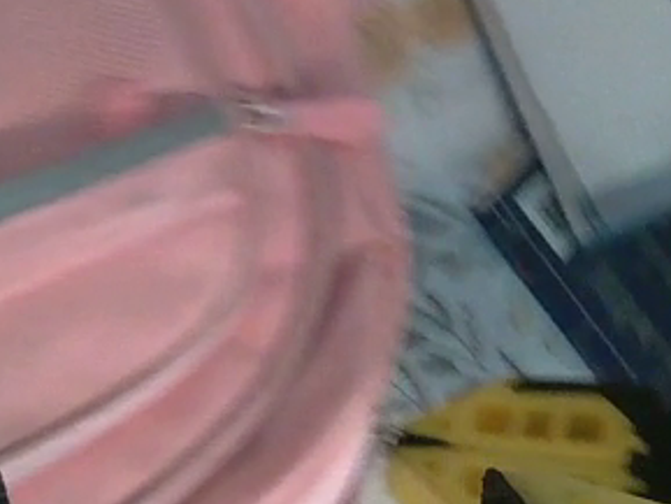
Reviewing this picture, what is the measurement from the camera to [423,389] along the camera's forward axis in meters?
0.36

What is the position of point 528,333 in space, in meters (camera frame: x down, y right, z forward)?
(0.032, 0.077, 0.382)

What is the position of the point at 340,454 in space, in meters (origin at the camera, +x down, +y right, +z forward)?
(0.053, 0.001, 0.244)

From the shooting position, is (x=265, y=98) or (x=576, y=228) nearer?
(x=265, y=98)

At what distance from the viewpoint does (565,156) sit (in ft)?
1.29

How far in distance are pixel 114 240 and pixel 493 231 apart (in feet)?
0.65

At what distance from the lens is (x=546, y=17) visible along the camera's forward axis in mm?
402

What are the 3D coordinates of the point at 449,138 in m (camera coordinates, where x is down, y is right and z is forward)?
(-0.048, 0.046, 0.380)

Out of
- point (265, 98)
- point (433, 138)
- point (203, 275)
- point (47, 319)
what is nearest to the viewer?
point (47, 319)

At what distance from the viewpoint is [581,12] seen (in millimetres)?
410

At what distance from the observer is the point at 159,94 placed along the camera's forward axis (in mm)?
241

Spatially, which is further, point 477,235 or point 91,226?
point 477,235

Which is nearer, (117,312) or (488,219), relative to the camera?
(117,312)

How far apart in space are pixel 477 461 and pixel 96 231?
117 mm

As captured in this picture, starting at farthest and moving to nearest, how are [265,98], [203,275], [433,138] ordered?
[433,138] → [265,98] → [203,275]

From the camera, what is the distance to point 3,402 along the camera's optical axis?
20.1 centimetres

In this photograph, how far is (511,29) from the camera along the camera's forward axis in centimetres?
39.4

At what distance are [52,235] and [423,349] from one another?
0.18m

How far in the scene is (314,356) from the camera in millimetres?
248

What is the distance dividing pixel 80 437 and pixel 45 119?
8.3 centimetres

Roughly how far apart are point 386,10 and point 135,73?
6.33 inches

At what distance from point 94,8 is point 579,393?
0.558ft

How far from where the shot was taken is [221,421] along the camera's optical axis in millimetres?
230
